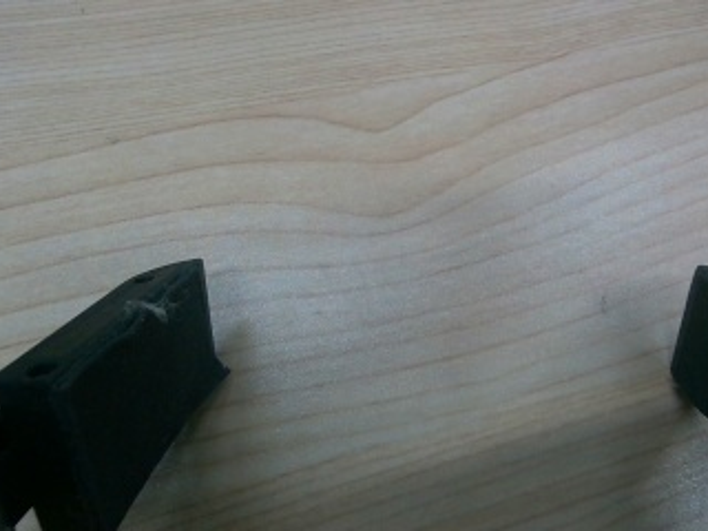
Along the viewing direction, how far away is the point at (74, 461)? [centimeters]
5.8
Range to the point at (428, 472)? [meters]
0.087
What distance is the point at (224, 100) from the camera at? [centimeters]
12.9
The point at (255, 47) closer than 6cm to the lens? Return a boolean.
False
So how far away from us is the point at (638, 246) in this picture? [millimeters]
103
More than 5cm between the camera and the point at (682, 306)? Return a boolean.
True
